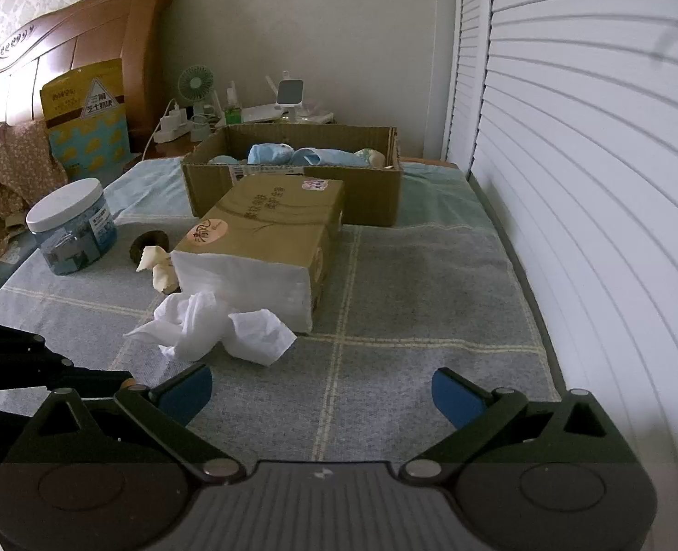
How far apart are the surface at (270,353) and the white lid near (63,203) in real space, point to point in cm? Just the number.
28.2
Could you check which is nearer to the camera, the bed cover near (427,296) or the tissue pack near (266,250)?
tissue pack
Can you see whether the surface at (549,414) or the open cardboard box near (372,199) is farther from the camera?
open cardboard box near (372,199)
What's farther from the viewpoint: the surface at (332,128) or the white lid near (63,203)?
surface at (332,128)
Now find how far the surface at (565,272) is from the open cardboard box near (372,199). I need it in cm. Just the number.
18.9
